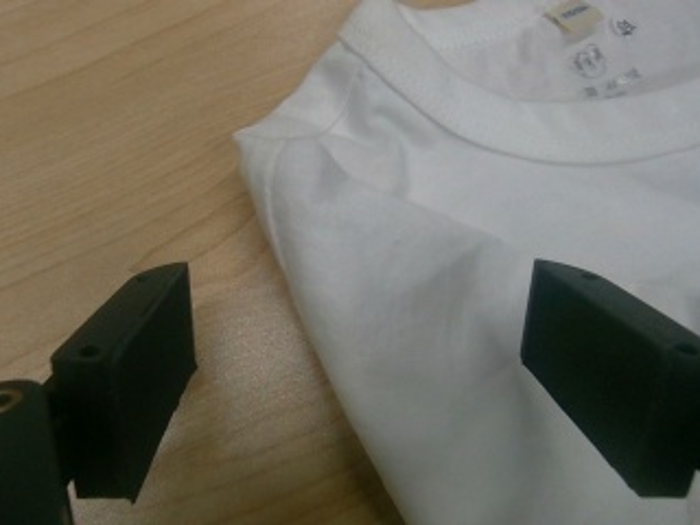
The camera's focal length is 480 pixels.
The spot at pixel column 241, row 329 from the spot at pixel column 138, row 298, distance? In cm, please. -> 3.8 cm
What's the range from the camera to the spot at pixel column 364, row 51? In cm, please. -> 14.1 cm
How much larger is the depth of the spot at pixel column 92, row 235 than that of the spot at pixel column 138, row 298? In cm, please. -> 3.8 cm
How far do you reckon the spot at pixel column 593, row 265 is from the spot at pixel column 364, row 158? In cm, please. -> 6.7 cm
Estimate how far from the lens the spot at pixel column 593, row 265 is. In cm, please. -> 13.0 cm
